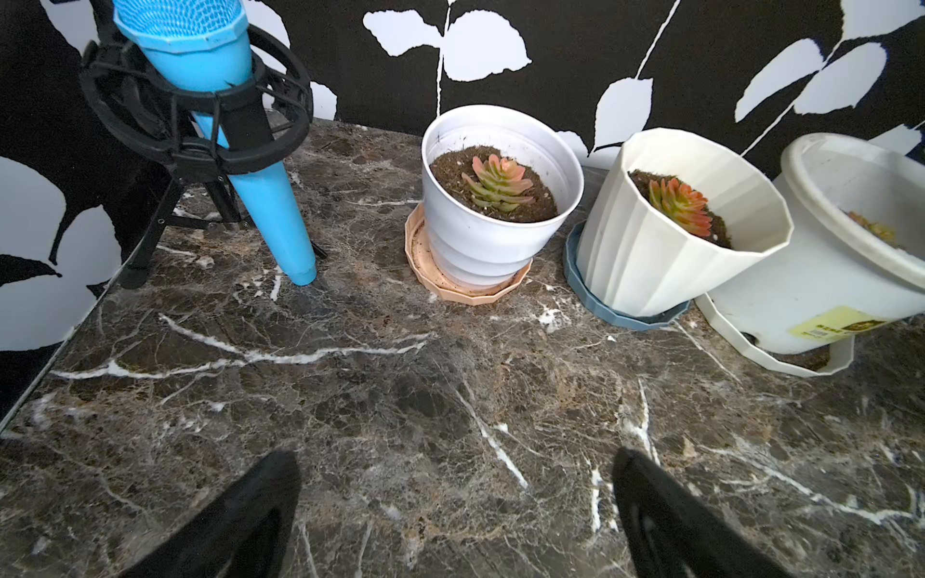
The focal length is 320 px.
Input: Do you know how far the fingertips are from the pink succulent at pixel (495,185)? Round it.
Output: 21 centimetres
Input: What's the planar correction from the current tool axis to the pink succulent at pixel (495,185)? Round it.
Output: 3 centimetres to the right, 3 centimetres up
